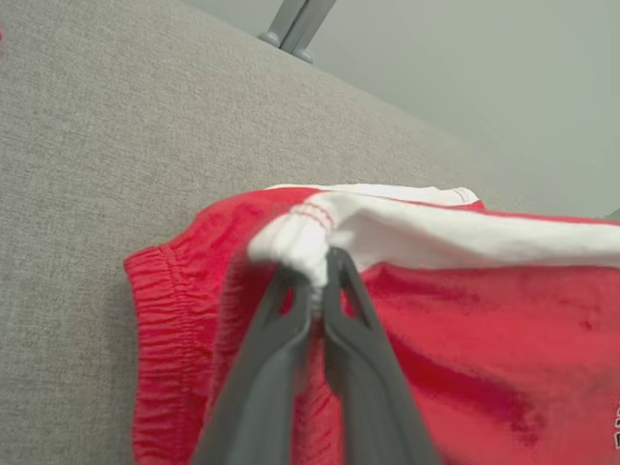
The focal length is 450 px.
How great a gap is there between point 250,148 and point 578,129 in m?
0.971

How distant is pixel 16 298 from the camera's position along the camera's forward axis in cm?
15.9

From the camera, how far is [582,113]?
96.8 centimetres

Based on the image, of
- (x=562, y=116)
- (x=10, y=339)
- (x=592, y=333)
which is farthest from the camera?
(x=562, y=116)

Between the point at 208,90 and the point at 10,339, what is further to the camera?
the point at 208,90

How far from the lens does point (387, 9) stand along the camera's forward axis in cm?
75.4

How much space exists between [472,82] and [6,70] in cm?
83.9

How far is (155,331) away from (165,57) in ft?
0.666

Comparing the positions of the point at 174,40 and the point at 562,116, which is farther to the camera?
the point at 562,116

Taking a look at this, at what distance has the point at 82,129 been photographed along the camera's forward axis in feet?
0.716

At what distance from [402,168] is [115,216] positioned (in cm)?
25.2

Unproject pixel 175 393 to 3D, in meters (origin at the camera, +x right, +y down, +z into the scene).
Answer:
(-0.048, 0.058, 0.161)

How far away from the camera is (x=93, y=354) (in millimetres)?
163

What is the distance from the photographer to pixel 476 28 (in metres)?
0.796

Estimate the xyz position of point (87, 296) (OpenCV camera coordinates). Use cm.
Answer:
(-8.7, 2.5, 17.3)

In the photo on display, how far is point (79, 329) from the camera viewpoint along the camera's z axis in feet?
0.541

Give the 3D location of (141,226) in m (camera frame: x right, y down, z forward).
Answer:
(-0.077, -0.003, 0.204)

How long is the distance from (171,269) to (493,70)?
0.864 m

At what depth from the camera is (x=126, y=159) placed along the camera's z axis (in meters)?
0.222

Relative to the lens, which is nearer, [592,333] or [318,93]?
[592,333]

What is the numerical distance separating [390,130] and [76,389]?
351mm

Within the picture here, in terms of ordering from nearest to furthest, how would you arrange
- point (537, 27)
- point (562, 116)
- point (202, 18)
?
point (202, 18) → point (537, 27) → point (562, 116)

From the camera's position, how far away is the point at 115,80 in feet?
0.828
